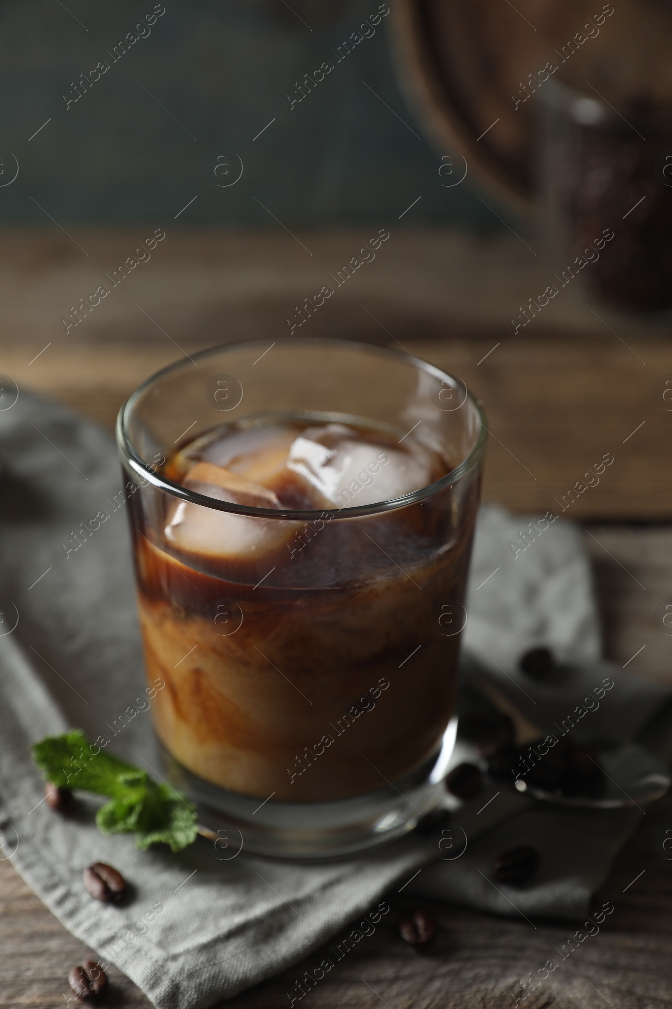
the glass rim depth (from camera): 32.0 centimetres
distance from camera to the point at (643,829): 37.5 centimetres
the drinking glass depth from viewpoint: 33.0 centimetres
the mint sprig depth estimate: 36.9 centimetres
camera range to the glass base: 36.4 centimetres
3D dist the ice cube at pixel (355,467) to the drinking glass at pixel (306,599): 4.1 centimetres
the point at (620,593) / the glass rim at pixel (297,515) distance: 16.3 centimetres
